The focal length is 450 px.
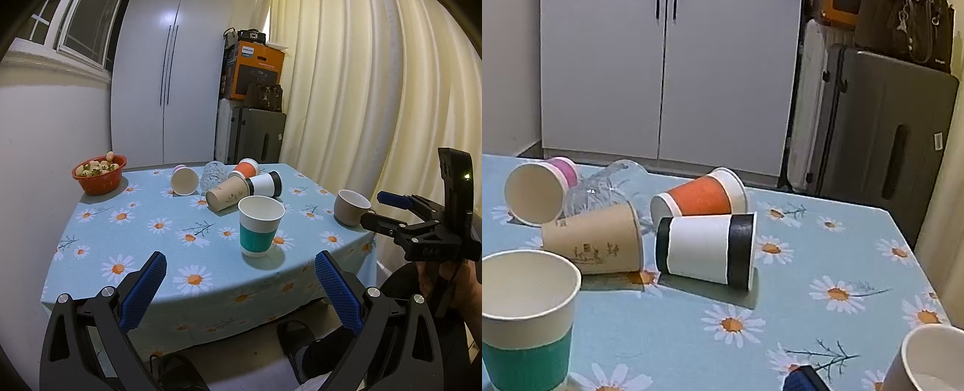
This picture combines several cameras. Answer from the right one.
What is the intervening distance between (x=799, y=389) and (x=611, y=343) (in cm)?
26.8

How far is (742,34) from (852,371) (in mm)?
1490

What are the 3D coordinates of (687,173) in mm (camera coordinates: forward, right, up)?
(1863, -145, 90)

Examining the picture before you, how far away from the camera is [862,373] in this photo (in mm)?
348

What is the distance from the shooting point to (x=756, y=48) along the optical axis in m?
1.659

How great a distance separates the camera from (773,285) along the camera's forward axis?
1.468 feet

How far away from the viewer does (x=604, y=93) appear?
68.38 inches

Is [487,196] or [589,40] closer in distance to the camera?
[487,196]

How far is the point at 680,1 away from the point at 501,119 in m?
0.801

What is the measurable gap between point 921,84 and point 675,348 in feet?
3.714

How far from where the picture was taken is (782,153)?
182.0cm

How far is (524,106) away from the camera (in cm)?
165.5

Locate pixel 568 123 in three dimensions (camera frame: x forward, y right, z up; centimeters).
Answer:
(178.6, -62.8, 31.2)

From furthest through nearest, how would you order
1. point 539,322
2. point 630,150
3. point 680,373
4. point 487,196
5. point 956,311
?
point 630,150
point 956,311
point 487,196
point 680,373
point 539,322

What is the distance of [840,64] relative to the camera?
4.242ft

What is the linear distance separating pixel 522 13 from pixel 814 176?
1219mm

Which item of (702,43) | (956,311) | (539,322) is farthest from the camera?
(702,43)

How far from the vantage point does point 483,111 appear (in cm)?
134.5

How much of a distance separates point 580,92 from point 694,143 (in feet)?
1.654

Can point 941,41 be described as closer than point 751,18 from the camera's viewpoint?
Yes

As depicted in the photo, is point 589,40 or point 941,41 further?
point 589,40

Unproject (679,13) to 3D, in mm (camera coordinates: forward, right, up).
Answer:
(1612, -131, 689)

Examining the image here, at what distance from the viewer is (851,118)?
1246 millimetres
